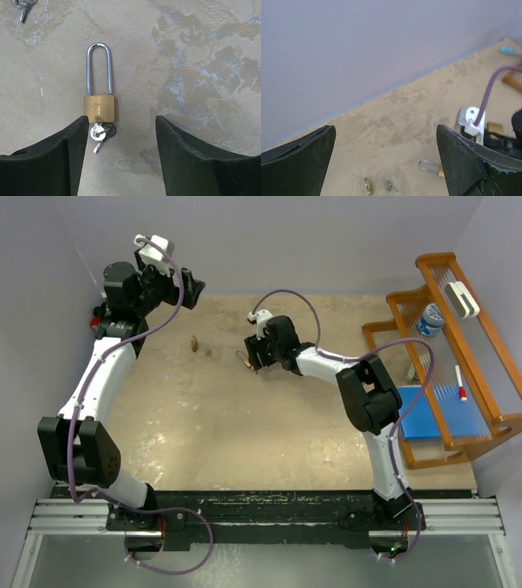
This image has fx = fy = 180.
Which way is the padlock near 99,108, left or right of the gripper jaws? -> Left
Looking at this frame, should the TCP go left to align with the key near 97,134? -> Yes
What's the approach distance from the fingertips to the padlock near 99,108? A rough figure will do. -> 2 cm
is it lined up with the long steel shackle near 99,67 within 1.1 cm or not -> No
